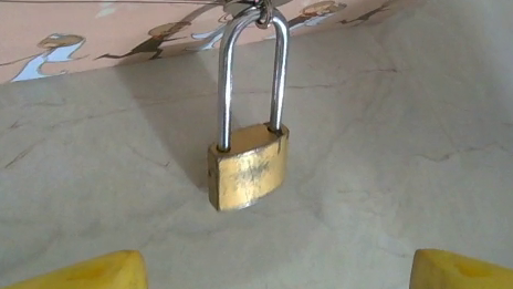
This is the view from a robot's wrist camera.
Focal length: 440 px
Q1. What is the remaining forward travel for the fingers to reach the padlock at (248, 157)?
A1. 5.6 cm.

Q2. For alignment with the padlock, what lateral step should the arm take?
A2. 0.9 cm left.

